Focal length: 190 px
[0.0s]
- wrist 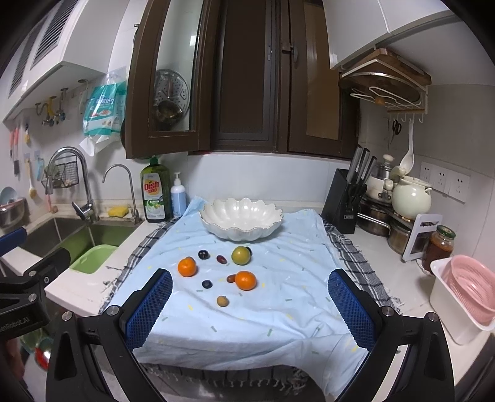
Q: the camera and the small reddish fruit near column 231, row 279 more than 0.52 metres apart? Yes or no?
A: No
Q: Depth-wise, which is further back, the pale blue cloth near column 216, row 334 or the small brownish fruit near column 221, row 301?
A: The small brownish fruit
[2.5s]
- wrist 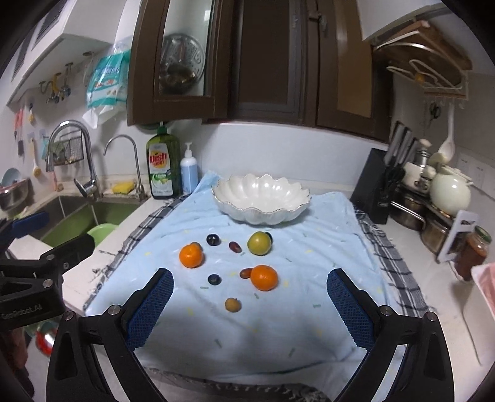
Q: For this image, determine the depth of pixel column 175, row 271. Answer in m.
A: 0.324 metres
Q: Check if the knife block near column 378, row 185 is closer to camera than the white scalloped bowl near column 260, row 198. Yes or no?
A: Yes
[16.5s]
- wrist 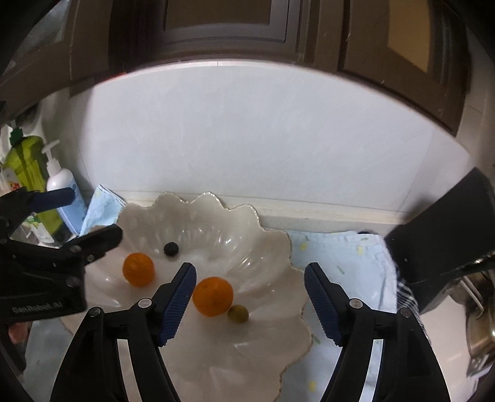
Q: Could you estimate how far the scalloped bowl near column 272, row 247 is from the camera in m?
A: 0.222 metres
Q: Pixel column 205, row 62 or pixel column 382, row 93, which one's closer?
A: Pixel column 205, row 62
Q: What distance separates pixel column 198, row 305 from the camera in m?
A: 0.186 metres
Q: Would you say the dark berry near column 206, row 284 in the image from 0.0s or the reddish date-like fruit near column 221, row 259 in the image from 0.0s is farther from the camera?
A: The reddish date-like fruit
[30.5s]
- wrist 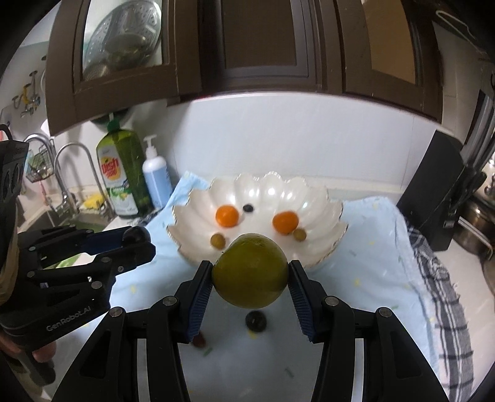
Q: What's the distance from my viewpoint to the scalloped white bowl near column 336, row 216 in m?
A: 0.286 metres
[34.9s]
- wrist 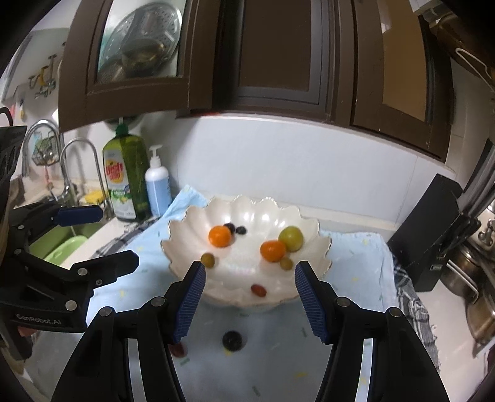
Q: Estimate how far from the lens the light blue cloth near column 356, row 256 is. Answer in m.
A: 0.352 metres
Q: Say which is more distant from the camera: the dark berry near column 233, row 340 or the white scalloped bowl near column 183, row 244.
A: The white scalloped bowl
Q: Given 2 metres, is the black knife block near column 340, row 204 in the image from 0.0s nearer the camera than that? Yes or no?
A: Yes
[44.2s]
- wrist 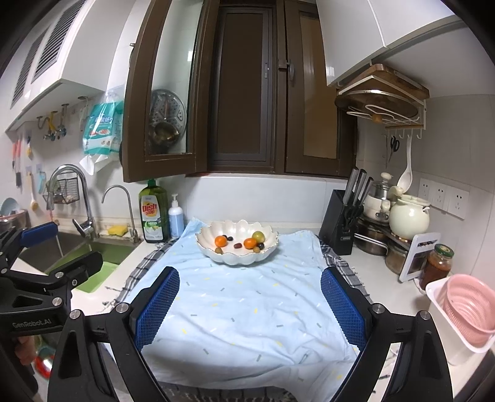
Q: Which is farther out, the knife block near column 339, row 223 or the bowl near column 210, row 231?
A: The bowl
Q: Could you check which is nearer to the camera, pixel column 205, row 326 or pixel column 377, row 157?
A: Pixel column 205, row 326
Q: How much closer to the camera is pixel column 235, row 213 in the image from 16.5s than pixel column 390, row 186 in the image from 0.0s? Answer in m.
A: 0.215 metres
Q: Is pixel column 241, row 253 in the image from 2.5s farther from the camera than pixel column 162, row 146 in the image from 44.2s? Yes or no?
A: No
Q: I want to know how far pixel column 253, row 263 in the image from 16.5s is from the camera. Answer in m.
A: 0.232 metres
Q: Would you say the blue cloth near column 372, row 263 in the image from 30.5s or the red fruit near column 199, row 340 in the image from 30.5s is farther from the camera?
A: The blue cloth
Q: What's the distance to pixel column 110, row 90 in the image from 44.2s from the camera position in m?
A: 0.577 metres
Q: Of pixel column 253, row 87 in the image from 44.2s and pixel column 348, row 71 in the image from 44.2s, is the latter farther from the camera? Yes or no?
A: No
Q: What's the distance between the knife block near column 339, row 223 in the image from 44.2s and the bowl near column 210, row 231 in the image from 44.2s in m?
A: 0.475 metres
